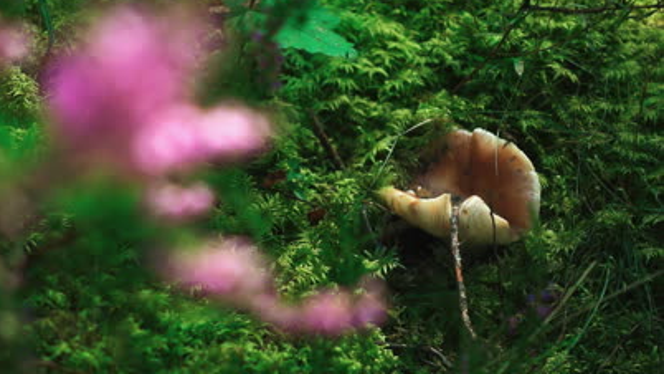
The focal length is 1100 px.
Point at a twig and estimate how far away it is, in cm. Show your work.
Pixel: (460, 270)
Edges: (453, 204), (473, 338)
Size in the image = √((473 - 453)² + (338 - 204)²) = 135 px
True size ≈ 6.0 cm
Distance from the camera = focal length · true size / size in the image = 1100 · 6.0 / 135 = 48.9 cm
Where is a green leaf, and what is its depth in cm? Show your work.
Pixel: (316, 35)
Edges: (283, 27), (357, 52)
Size in the image = √((357 - 283)² + (52 - 27)²) = 78 px
True size ≈ 3.6 cm
Distance from the camera = focal length · true size / size in the image = 1100 · 3.6 / 78 = 50.8 cm
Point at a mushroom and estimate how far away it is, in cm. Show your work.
Pixel: (473, 191)
Edges: (384, 199), (539, 184)
Size in the image = √((539 - 384)² + (199 - 184)²) = 156 px
True size ≈ 7.6 cm
Distance from the camera = focal length · true size / size in the image = 1100 · 7.6 / 156 = 53.6 cm
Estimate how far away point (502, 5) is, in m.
0.636
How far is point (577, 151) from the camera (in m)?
0.575
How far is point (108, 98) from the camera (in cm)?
26.9
